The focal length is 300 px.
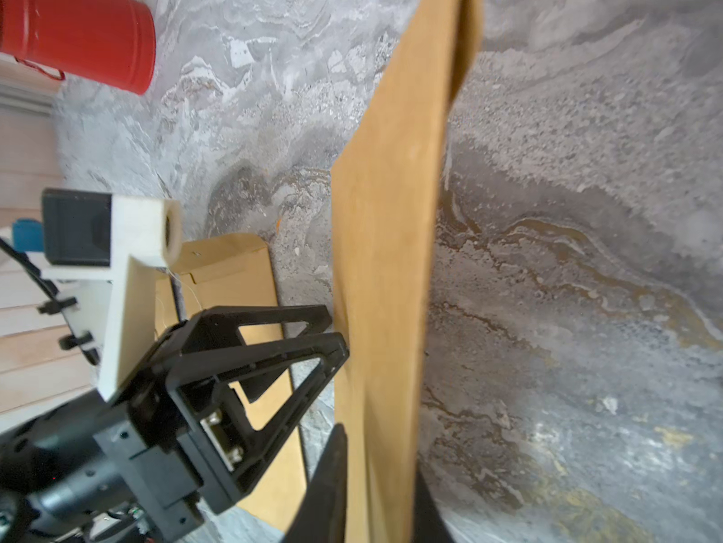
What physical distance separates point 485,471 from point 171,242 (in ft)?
0.650

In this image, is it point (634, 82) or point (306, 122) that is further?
point (306, 122)

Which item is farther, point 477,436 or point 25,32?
point 25,32

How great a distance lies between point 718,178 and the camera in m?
0.103

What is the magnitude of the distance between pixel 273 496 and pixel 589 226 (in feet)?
1.068

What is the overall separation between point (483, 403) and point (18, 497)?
215 mm

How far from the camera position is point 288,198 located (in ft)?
0.785

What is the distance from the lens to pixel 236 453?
0.139 m

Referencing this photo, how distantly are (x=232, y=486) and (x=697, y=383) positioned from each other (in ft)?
0.626

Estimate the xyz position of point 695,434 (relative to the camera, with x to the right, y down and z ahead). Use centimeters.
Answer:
(12.8, 5.8, 11.3)

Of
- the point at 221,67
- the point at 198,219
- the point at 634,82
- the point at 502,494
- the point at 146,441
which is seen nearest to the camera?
the point at 634,82

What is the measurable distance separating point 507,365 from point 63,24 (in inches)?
17.94

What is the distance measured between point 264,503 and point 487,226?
0.320 metres

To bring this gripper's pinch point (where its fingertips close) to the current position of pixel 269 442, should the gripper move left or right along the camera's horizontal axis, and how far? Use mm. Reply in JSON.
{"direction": "left", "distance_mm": 46}

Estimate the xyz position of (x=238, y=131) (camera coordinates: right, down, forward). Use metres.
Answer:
(-0.108, -0.115, 0.269)

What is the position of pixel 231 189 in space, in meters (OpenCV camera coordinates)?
(-0.121, -0.071, 0.284)

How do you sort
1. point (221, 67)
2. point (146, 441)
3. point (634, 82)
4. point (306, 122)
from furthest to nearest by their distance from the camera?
point (221, 67), point (306, 122), point (146, 441), point (634, 82)

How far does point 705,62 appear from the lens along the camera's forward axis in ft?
0.334

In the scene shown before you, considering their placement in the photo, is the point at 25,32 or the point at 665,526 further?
the point at 25,32

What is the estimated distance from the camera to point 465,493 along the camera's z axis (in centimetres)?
17.3

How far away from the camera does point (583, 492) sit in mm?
138

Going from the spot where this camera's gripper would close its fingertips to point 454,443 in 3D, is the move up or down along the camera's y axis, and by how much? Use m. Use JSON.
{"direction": "down", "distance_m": 0.043}

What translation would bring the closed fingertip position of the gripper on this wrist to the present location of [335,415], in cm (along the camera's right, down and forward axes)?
(-2.2, 4.9, 12.9)

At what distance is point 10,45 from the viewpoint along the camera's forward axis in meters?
0.274

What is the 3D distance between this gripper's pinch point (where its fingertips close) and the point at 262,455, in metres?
0.074

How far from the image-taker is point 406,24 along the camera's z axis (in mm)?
165

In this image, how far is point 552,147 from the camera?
13.1 centimetres
